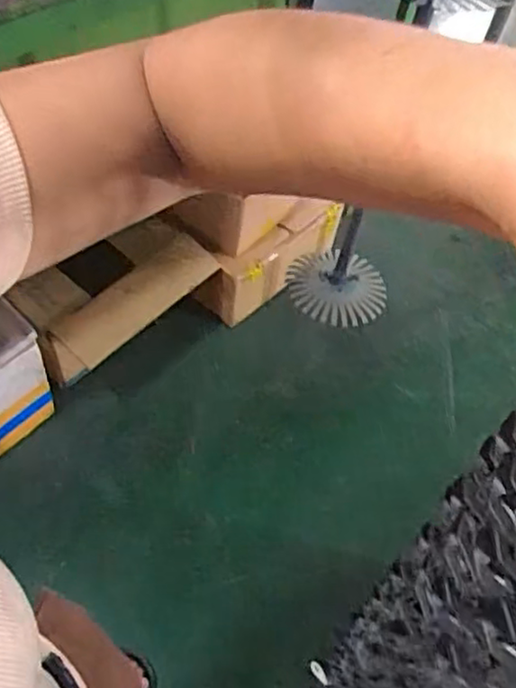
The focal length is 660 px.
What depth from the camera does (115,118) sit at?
25.0cm

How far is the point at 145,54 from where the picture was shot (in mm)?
259

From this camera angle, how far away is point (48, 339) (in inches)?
53.85

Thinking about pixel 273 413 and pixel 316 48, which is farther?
pixel 273 413

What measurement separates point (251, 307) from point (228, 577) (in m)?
0.643

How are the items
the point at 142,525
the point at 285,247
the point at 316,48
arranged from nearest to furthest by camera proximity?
1. the point at 316,48
2. the point at 142,525
3. the point at 285,247

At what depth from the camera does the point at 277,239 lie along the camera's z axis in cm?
160.4

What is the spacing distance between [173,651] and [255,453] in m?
0.464

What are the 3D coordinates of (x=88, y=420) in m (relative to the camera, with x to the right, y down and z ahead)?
(-0.389, 0.175, 1.520)

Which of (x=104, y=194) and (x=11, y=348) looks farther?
(x=11, y=348)

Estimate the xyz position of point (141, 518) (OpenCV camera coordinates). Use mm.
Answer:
(-246, 365, 1418)

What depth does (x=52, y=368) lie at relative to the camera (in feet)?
4.827

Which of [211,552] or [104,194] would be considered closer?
[104,194]

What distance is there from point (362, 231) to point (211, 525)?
31.68 inches

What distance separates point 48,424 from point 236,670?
0.643 m

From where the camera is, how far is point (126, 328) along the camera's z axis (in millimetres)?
1394

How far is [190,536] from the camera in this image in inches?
55.52

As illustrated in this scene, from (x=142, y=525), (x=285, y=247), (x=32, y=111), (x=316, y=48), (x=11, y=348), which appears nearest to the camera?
(x=316, y=48)

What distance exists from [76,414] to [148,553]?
0.357m

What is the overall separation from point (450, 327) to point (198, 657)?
0.943m

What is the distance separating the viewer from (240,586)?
4.403 ft

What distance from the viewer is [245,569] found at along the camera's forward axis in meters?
1.364

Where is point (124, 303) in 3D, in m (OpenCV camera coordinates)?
(-0.281, -0.087, 1.379)
